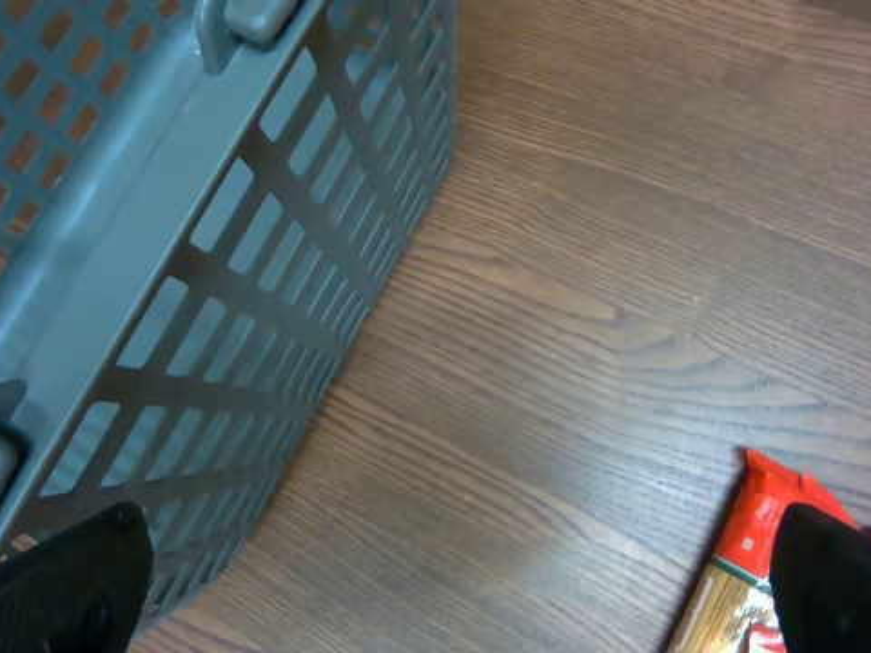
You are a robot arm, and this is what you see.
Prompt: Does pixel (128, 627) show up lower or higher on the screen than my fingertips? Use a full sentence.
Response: In the image, pixel (128, 627) appears lower than the fingertips.

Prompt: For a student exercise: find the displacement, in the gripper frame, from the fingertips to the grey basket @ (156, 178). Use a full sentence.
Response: To land the fingertips on the grey basket, translate the gripper 2.3 in to the left, 1.9 in up and 1.9 in forward.

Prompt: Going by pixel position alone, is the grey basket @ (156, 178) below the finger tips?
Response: No.

